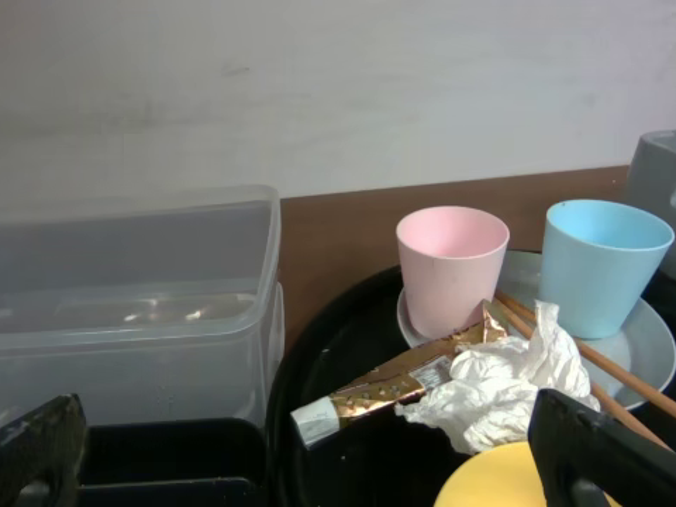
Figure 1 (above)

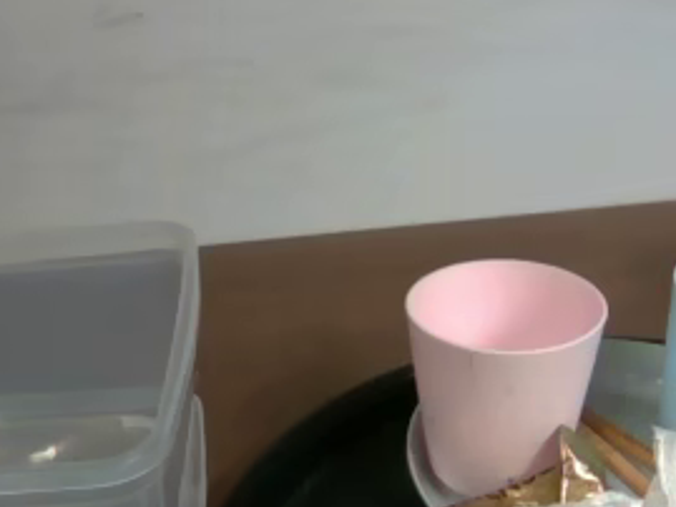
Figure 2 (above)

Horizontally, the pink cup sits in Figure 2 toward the right.
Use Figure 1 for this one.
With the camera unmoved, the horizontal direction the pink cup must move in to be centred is left.
